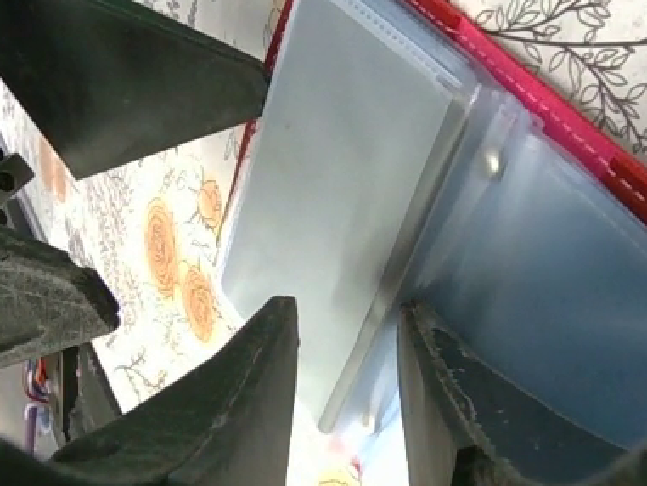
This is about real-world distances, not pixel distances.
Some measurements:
d(the point at [348, 179], the point at [489, 162]):
37 mm.
sensor-to-point at [33, 374] distance:
496 mm.
the point at [348, 179] depth (from camera):
155 mm.
viewer distance to the point at [73, 252]:
428 mm.
